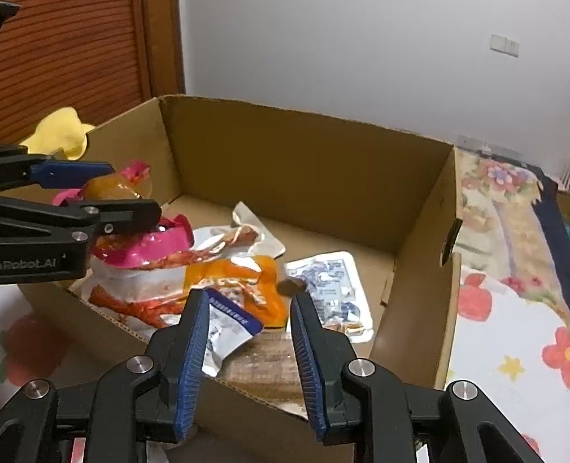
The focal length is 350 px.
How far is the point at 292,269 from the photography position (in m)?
0.284

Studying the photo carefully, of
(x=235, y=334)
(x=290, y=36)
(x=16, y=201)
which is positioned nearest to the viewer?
(x=16, y=201)

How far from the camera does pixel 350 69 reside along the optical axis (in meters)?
1.764

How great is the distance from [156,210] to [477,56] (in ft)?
6.259

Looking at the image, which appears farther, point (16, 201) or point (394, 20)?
point (394, 20)

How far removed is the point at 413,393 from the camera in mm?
74

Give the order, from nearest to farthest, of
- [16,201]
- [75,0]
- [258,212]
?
[16,201] → [258,212] → [75,0]

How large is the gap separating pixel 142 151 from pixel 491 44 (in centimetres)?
185.1

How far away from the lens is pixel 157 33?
1684mm

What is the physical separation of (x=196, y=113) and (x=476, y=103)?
1.812m

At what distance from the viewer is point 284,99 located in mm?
2012

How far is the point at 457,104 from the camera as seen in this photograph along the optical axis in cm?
166.1

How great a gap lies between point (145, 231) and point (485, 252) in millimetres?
813

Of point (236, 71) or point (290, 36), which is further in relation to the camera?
point (236, 71)

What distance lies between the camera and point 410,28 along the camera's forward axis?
4.943 feet

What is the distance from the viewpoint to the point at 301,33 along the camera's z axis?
1.721 m

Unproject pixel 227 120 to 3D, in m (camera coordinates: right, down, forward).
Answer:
(-0.055, -0.109, 0.325)

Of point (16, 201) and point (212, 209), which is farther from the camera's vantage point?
point (212, 209)

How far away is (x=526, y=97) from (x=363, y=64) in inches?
37.83

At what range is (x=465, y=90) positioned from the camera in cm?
159.3

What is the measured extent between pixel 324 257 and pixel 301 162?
0.298 feet

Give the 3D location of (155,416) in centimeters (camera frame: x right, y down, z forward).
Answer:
(-2.7, 4.1, 6.4)

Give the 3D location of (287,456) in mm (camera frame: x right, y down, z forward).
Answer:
(4, 111, 145)
